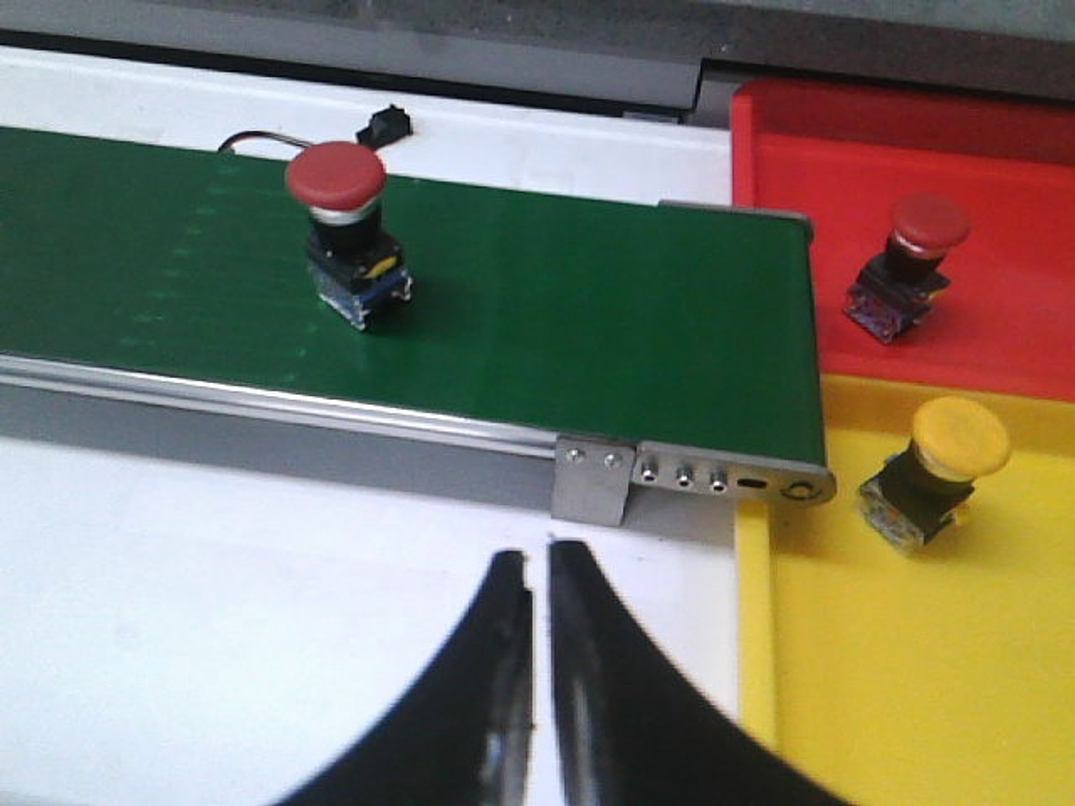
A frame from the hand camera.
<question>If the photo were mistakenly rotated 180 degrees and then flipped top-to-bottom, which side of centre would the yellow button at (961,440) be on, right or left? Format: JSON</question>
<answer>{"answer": "left"}</answer>
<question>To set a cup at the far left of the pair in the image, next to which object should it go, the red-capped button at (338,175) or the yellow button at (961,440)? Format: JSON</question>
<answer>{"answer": "the red-capped button"}</answer>
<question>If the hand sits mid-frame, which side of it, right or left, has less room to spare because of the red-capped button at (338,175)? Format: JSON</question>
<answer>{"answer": "left"}</answer>
